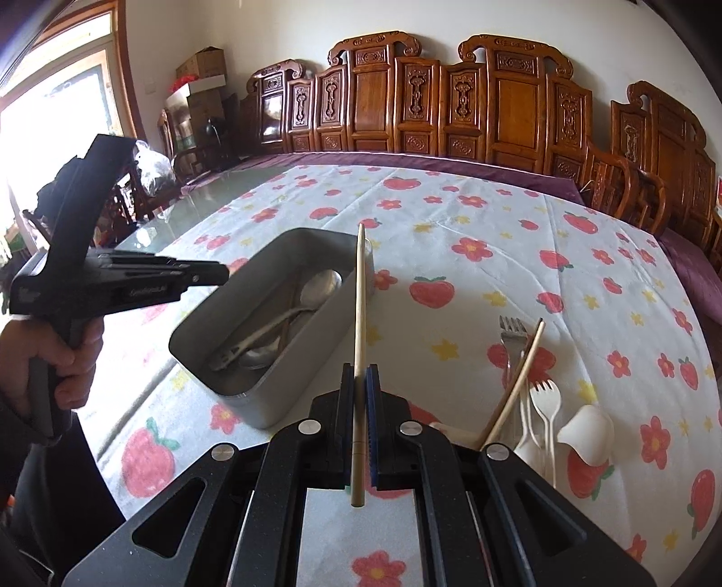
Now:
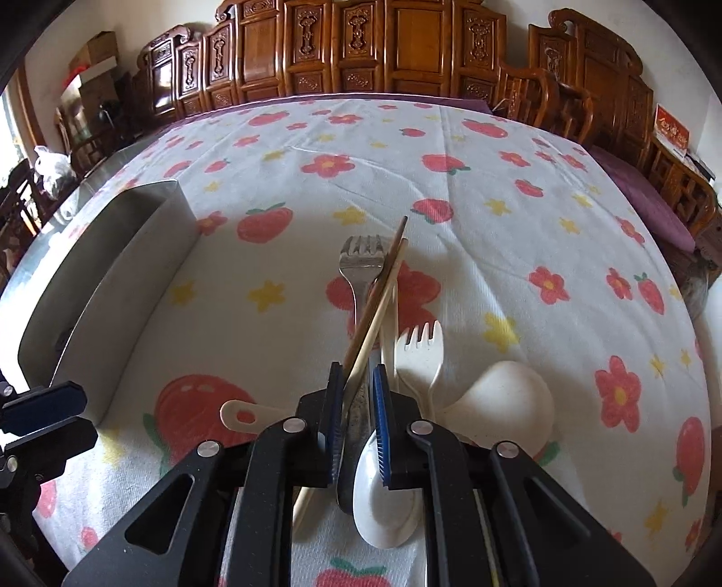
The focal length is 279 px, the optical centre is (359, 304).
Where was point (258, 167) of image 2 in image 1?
[412, 236]
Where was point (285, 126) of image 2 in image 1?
[422, 197]
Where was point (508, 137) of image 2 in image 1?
[598, 232]
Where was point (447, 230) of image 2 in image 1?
[560, 319]
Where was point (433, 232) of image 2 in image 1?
[551, 320]
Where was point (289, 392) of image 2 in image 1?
[465, 417]
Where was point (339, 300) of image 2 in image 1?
[496, 361]
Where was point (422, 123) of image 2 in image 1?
[534, 214]
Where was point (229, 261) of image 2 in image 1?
[409, 317]
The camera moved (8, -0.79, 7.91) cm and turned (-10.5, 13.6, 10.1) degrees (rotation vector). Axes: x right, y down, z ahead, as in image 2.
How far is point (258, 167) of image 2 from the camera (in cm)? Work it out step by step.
In image 1: (412, 236)
Lens distortion: too large to triangulate
Estimated depth ≈ 28.1 cm
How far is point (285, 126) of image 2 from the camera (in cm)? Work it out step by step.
In image 1: (422, 197)
Lens distortion: too large to triangulate
Estimated depth ≈ 36.4 cm
